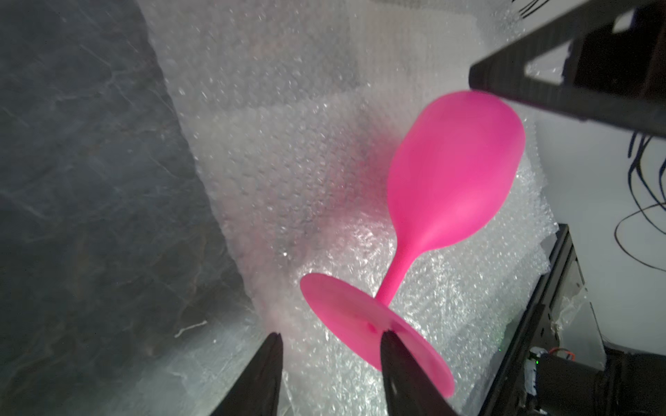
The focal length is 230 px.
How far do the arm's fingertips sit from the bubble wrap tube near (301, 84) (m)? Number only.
0.151
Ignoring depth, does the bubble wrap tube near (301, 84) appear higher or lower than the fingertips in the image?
higher
